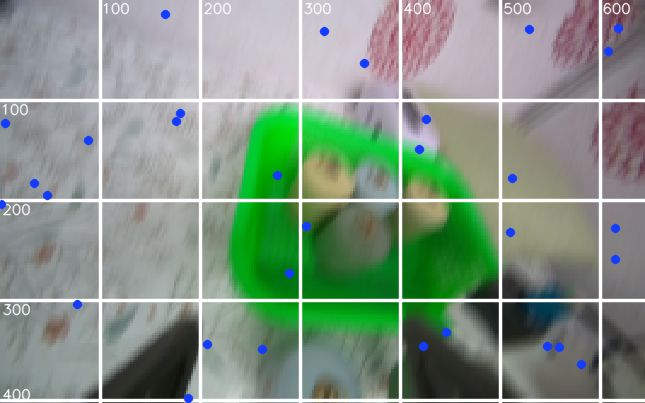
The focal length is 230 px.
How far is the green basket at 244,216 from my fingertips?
Distance is 149 millimeters.

